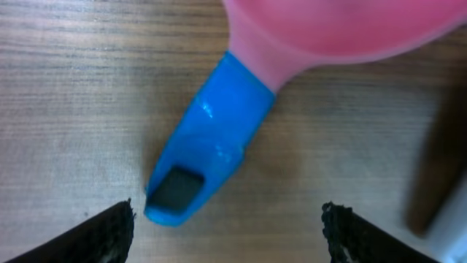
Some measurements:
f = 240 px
Is the pink scoop at column 294, row 35 on the gripper's line, within 1 inch? True or false? False.
